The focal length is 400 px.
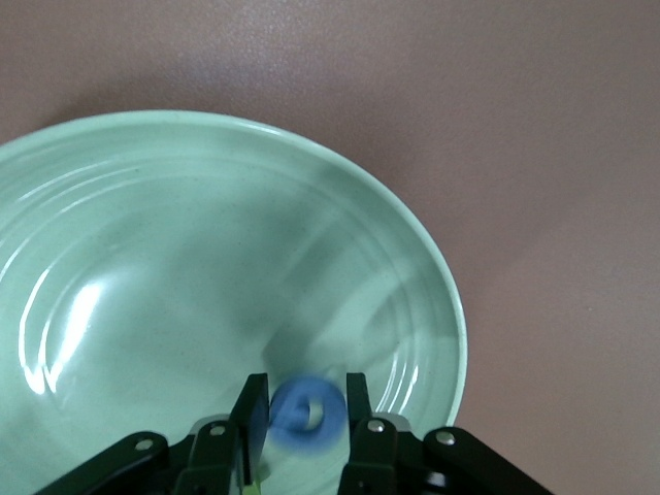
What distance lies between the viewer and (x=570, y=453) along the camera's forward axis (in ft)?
0.72

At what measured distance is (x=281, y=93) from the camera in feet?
0.44

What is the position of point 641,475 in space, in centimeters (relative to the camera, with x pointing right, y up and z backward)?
(18.6, -13.6, -23.8)

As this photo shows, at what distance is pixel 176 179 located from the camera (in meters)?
0.13

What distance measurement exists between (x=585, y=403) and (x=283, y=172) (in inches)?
7.90

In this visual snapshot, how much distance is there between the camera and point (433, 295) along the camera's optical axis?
0.14m

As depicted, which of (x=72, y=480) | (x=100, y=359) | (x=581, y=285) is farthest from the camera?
(x=581, y=285)

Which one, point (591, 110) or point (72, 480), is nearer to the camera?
point (72, 480)

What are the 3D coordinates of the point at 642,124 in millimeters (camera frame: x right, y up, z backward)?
(125, 50, -159)

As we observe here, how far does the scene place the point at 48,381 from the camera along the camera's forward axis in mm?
150

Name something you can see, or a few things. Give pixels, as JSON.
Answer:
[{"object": "blue ring-shaped letter", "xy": [305, 416]}]

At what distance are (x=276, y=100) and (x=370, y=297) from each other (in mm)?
80

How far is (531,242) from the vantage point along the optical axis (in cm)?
16.9

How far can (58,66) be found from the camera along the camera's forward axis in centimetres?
12.0

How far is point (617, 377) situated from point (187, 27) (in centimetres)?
25.1

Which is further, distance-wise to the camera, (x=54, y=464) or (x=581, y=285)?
(x=581, y=285)

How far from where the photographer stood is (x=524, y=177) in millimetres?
159

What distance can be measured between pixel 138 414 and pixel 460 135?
0.17m
